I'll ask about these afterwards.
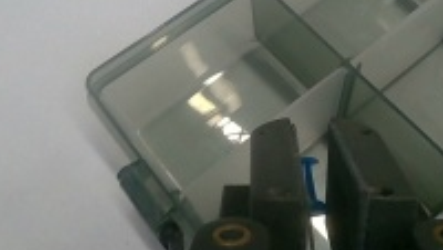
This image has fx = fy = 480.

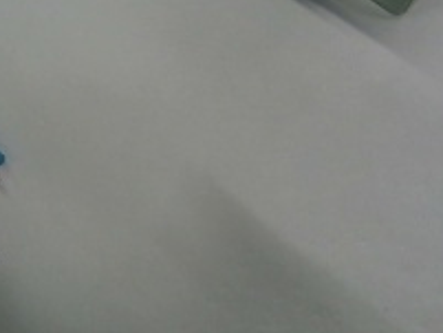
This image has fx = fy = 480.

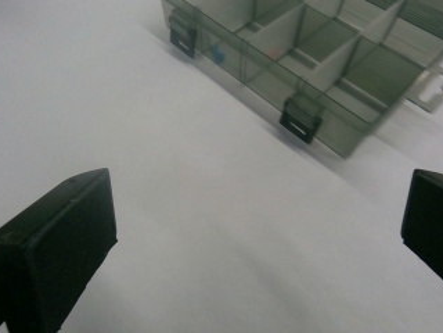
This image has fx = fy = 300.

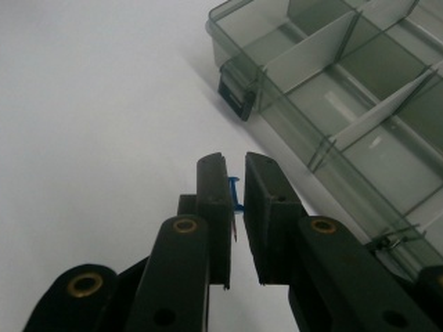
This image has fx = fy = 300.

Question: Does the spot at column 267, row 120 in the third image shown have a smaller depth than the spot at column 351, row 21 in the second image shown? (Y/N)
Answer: N.

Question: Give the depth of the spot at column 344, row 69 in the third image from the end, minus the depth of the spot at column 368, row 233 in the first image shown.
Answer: 0.103 m.

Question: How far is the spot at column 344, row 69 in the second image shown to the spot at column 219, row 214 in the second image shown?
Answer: Approx. 0.070 m.

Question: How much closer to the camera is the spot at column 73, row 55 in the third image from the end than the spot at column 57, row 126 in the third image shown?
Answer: 0.044 m.

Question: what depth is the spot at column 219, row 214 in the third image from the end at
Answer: Approx. 0.157 m.

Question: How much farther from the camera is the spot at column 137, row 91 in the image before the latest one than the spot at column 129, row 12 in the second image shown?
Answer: 0.054 m.

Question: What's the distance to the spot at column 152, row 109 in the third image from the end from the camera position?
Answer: Approx. 0.167 m.

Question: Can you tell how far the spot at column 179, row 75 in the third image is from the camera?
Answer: Approx. 0.239 m.

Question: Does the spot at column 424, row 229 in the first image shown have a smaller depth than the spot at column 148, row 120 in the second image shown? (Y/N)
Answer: Y.

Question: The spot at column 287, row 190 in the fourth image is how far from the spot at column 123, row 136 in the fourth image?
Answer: Approx. 0.133 m.

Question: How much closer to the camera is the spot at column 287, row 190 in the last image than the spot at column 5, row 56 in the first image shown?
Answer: 0.126 m.

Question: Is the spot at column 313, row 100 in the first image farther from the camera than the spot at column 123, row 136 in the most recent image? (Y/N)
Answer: N.

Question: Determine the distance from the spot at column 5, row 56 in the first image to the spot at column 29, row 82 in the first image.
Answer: Approx. 0.018 m.

